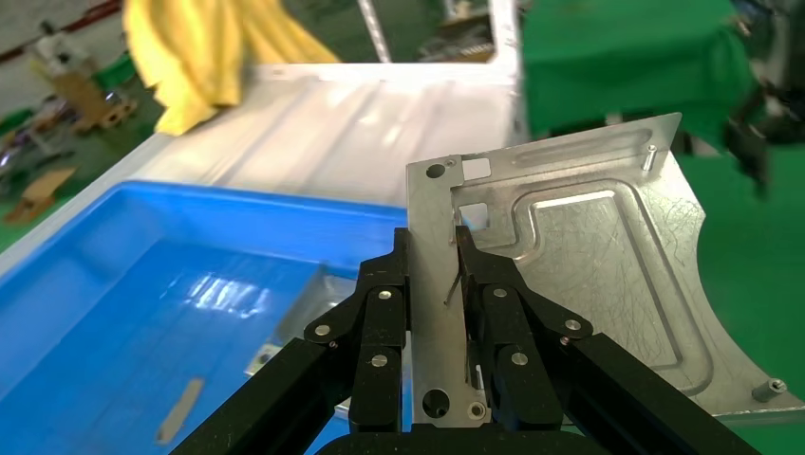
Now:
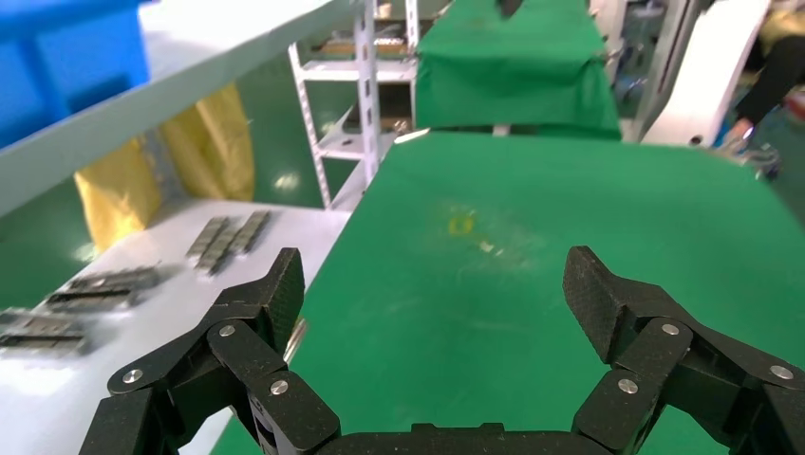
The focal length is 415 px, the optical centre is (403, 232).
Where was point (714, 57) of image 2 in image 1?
out of view
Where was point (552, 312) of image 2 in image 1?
out of view
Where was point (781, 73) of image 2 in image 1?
out of view
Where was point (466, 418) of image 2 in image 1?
out of view
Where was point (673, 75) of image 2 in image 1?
out of view
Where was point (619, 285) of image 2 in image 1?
on the gripper
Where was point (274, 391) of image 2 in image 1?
on the gripper
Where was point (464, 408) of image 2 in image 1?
out of view
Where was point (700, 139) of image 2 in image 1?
out of view
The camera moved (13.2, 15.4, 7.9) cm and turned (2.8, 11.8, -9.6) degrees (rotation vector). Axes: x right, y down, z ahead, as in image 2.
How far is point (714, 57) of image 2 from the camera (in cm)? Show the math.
Same point in image 1: out of view, so can't triangulate
Estimated depth: about 168.5 cm
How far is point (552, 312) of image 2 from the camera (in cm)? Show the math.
Same point in image 1: out of view, so can't triangulate
Estimated depth: about 46.4 cm
